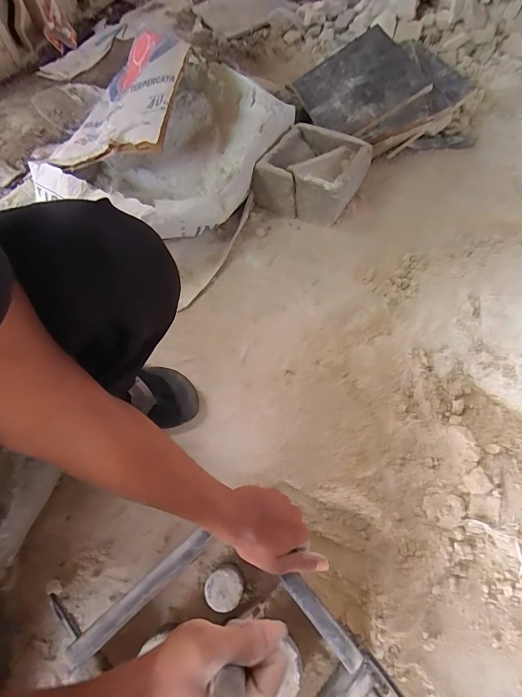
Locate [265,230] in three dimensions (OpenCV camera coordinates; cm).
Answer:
(1.0, -25.5, 79.9)

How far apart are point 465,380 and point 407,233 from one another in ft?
1.424

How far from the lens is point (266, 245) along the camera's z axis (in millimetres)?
778

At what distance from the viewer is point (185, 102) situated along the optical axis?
0.872 m

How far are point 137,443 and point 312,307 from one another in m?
0.494

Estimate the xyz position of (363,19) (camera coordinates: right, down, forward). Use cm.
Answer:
(32.1, -103.4, 115.8)

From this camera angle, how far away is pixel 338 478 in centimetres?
58.4

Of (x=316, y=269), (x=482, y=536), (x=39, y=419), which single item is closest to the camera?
(x=39, y=419)

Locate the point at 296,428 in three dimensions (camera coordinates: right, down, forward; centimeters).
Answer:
(5.9, 13.4, 61.9)

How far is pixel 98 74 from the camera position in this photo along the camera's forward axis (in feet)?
3.331

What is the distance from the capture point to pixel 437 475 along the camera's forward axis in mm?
575

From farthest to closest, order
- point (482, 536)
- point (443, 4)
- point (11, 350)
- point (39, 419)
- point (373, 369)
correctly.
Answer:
point (443, 4), point (373, 369), point (482, 536), point (39, 419), point (11, 350)

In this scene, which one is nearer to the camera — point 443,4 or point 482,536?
point 482,536

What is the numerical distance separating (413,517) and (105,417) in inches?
19.58

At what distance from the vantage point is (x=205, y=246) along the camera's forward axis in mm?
801

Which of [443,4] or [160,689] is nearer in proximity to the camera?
[160,689]

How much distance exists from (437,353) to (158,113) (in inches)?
26.45

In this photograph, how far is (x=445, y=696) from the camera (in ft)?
1.534

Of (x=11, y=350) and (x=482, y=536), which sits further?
(x=482, y=536)

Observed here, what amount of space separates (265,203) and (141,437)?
650mm

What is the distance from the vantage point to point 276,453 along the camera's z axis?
1.988 ft

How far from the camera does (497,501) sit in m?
0.518

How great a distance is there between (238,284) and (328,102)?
1.706ft
